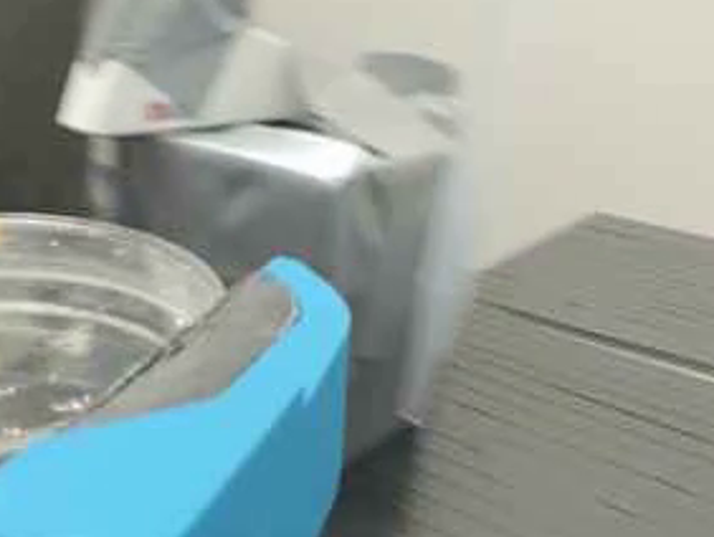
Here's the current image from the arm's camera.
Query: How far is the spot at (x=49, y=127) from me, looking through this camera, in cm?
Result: 112.4 cm
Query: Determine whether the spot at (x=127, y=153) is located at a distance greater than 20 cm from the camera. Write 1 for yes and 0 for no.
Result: 1
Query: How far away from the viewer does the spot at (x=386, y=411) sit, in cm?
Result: 39.1 cm
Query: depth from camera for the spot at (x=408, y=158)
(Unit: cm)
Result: 36.5 cm
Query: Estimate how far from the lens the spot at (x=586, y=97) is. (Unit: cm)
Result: 103.9 cm
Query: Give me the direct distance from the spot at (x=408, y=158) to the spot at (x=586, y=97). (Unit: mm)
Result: 710 mm
